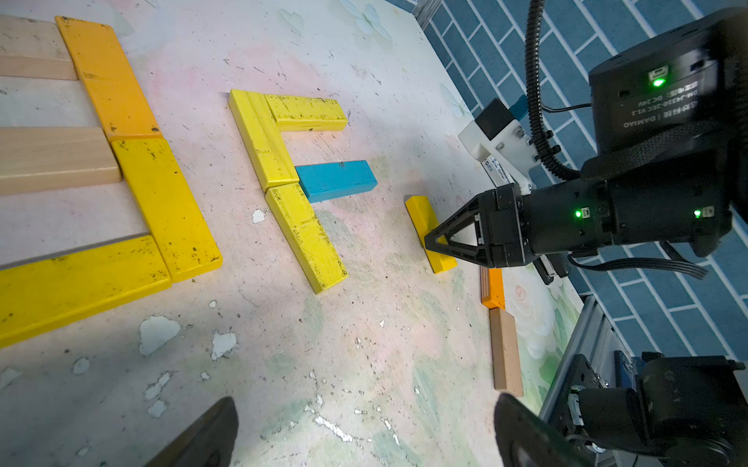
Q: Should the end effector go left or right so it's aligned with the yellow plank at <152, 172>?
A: left
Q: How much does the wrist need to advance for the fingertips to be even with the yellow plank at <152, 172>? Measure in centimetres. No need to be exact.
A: 11 cm
